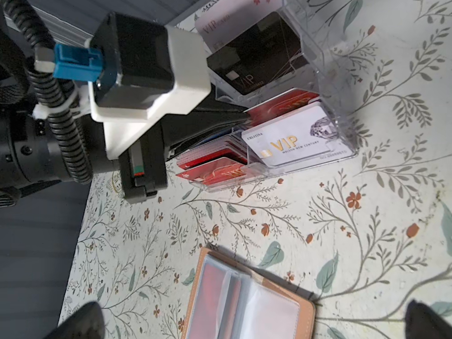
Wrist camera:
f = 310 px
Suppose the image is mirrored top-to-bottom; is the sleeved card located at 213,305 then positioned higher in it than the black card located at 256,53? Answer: yes
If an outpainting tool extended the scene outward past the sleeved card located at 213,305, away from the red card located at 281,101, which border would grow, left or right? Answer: left
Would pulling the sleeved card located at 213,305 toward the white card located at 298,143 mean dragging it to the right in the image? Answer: yes
